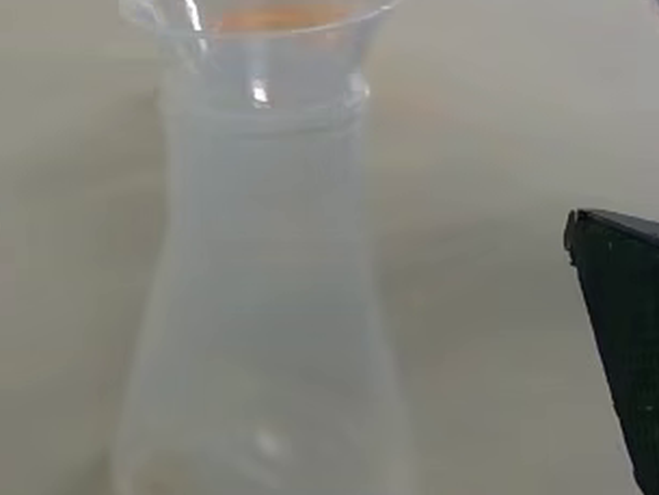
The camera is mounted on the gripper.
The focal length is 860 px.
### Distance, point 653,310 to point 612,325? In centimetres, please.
0.9 cm

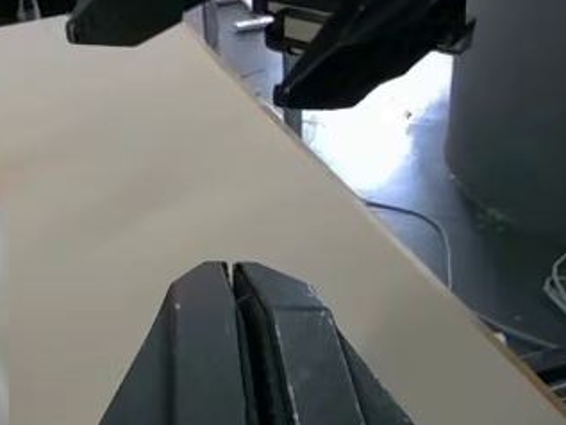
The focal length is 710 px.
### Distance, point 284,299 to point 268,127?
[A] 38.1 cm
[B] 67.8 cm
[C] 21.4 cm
[A]

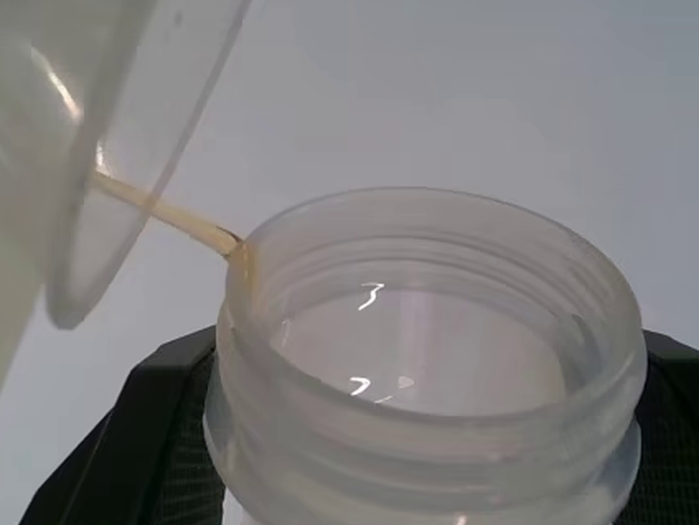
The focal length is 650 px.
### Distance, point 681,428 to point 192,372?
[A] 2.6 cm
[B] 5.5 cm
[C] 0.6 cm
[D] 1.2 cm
[B]

